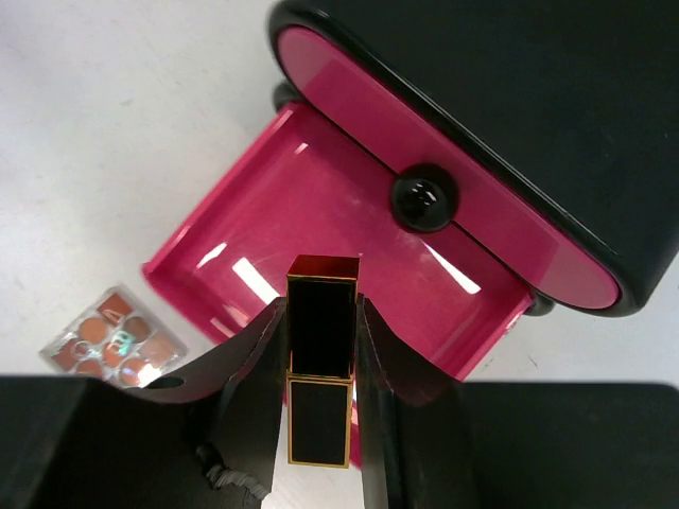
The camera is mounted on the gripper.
[request] Straight-line distance, point (501, 110) to point (610, 354)? I need it in m. Just the number.
[reply] 0.282
[request] Is point (168, 330) or point (316, 283) the nearer one?
[reply] point (316, 283)
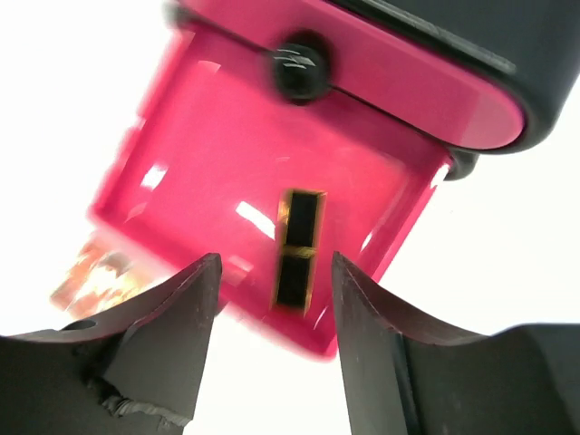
[request] Straight-line distance, point (533, 63) to point (422, 44)? I need it in m. Just the number.
[reply] 0.037
[request] Is point (175, 136) or point (540, 243) the nearer one?
[reply] point (175, 136)
